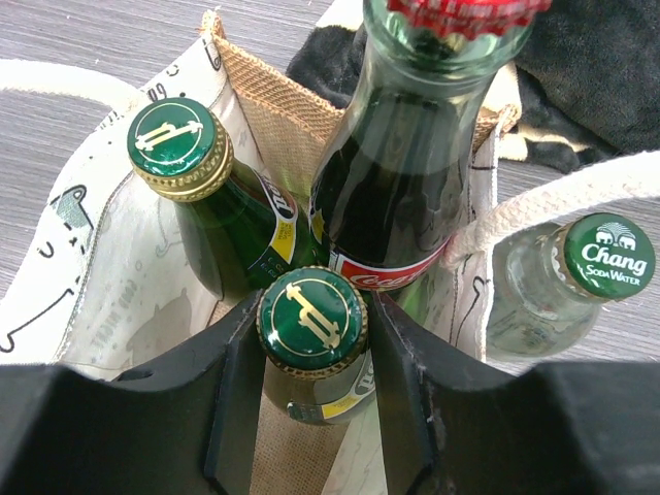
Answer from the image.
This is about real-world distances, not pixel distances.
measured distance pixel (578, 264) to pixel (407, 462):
3 in
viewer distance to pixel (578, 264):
5 in
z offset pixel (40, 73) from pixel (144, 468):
3 in
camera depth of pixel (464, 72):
3 in
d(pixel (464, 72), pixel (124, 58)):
14 in
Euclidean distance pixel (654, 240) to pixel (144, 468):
14 in
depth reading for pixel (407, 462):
3 in
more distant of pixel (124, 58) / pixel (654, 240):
pixel (124, 58)
